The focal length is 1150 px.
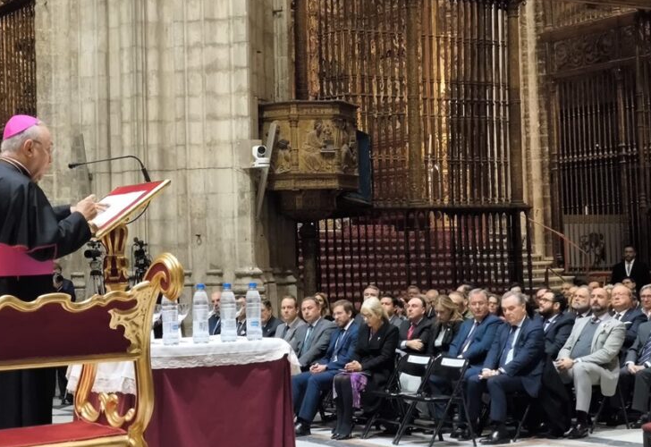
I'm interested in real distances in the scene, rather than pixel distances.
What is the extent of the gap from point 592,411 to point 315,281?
5646 millimetres

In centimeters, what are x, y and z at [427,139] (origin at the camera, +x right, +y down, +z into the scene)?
(152, -124, 1713)

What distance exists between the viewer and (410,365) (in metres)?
10.3

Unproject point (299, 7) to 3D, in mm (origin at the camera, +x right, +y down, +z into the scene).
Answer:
(-368, -3010, 16065)

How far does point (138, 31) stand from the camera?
49.5ft

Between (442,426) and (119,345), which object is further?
(442,426)

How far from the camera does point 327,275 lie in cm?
1627

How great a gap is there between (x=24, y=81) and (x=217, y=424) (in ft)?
40.5

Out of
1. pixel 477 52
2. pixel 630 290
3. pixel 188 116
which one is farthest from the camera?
pixel 477 52

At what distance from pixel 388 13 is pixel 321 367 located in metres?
7.63

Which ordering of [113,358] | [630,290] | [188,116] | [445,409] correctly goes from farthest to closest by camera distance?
[188,116] > [630,290] > [445,409] > [113,358]

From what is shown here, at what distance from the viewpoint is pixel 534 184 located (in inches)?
880

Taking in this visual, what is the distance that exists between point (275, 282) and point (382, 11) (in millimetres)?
4482

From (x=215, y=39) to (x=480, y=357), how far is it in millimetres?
6359

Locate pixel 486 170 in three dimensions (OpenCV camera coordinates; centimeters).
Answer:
(246, -82, 1768)

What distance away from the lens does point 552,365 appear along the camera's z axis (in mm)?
10020

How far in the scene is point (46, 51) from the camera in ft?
53.7

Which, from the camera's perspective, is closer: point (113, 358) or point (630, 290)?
point (113, 358)

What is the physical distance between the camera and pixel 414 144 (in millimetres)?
16813

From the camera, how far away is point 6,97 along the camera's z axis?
18.3 metres

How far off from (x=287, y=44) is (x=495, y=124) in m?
3.93

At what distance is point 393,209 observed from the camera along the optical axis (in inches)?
653

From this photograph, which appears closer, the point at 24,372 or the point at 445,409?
the point at 24,372
